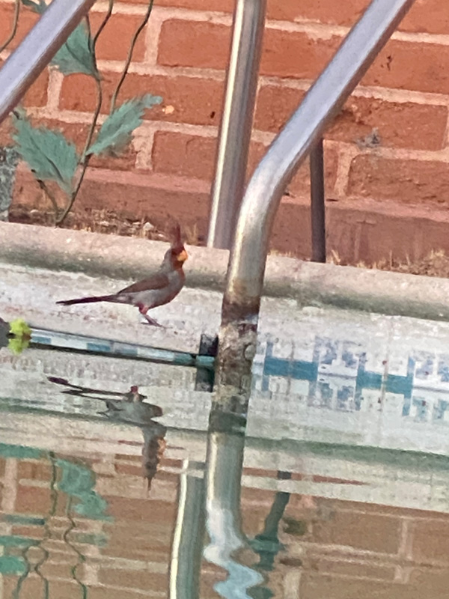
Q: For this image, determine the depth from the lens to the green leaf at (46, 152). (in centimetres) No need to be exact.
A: 234 centimetres from the camera.
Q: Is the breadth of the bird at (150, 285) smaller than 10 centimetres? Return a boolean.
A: True
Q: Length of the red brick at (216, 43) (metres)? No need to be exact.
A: Roughly 0.30 metres at its longest.
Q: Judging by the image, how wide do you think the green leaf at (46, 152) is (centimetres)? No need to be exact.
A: I'd estimate 7 centimetres.
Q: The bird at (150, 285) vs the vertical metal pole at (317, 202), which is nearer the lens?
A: The closer one is the bird.
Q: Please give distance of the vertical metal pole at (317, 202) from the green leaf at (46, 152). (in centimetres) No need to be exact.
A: About 44 centimetres apart.
